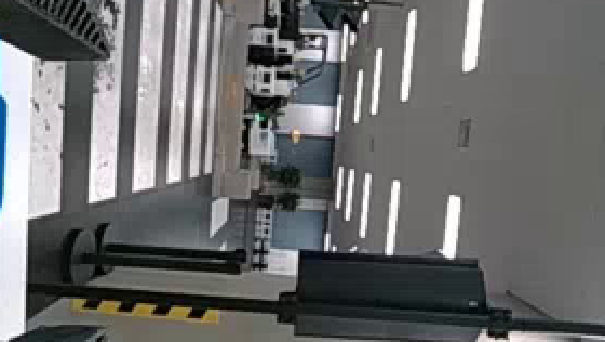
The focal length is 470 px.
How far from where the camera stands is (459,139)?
438.9 centimetres

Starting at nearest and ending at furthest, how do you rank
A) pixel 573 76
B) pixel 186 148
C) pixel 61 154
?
1. pixel 61 154
2. pixel 573 76
3. pixel 186 148

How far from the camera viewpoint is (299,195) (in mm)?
11486

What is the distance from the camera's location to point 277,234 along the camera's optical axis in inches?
458.22

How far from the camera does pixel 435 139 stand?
5.03 m

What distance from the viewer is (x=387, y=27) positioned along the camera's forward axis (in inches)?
310.46

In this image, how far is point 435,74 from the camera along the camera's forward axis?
522.8 centimetres

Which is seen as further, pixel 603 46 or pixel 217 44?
pixel 217 44

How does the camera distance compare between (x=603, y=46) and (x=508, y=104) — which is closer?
(x=603, y=46)

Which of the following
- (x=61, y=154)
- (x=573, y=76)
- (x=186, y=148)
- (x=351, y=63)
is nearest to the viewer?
(x=61, y=154)

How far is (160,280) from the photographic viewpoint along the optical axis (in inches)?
101.51

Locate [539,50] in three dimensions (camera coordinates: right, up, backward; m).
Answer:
(1.523, 0.773, -3.123)

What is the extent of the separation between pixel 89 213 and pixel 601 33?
9.464 feet

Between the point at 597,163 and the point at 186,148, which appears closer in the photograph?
the point at 597,163

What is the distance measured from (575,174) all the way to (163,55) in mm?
3030

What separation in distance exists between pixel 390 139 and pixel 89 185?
17.342 ft

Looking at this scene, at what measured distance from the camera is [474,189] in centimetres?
392.1

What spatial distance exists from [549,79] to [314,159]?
887.5cm

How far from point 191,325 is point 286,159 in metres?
9.43

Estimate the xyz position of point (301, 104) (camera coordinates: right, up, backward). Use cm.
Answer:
(-4.8, 162.3, -1170.7)

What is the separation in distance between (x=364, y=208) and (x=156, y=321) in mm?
6612

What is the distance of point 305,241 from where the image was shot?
38.227 ft

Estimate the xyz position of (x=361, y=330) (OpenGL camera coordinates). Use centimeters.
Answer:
(21.8, -59.2, -172.3)
